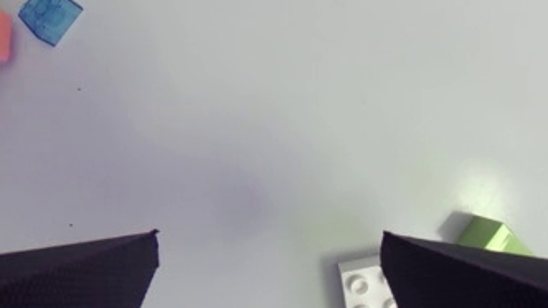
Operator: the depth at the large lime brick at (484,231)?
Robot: It's 16.1cm away.
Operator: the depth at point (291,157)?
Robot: It's 19.0cm away.
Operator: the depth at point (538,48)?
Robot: It's 18.1cm away.
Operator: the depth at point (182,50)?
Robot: It's 19.7cm away.
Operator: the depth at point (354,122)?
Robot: It's 18.8cm away.
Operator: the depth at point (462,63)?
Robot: It's 18.5cm away.
